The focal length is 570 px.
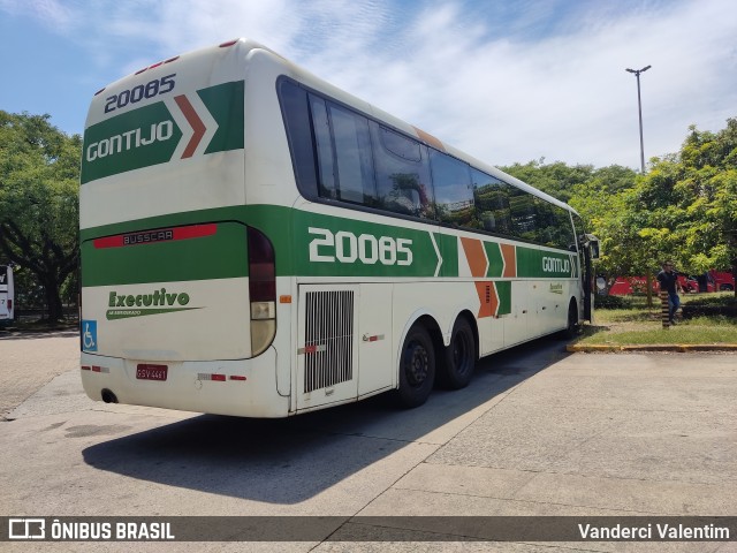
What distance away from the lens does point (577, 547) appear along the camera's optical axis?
11.1 ft

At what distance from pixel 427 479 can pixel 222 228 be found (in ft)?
9.02

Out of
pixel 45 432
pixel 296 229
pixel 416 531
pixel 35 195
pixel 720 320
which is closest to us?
pixel 416 531

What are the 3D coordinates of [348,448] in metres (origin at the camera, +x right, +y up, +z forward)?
(-0.20, -1.69, 5.63)

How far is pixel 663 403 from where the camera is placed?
6.94 metres

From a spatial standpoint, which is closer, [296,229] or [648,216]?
[296,229]

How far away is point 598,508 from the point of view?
3.93m

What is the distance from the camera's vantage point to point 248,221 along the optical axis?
16.2ft

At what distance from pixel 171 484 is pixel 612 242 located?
16767mm

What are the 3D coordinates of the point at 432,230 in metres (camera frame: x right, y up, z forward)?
(0.84, 0.60, 7.57)

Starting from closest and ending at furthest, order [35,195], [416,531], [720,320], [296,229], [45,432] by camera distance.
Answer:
[416,531] < [296,229] < [45,432] < [720,320] < [35,195]

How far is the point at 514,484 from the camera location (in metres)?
4.45

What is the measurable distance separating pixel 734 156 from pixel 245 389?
1846 cm

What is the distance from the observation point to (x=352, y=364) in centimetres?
583

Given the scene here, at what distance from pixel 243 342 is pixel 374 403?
300 centimetres

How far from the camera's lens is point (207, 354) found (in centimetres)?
512

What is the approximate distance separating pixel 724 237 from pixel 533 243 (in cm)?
596

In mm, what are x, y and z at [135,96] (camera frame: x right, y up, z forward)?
(-2374, 1835, 5844)

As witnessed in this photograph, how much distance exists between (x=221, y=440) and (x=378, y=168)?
3.46 meters

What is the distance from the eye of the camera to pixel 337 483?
463cm

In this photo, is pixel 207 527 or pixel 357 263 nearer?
pixel 207 527

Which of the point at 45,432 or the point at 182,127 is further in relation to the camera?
the point at 45,432

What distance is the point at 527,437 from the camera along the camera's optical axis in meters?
5.73
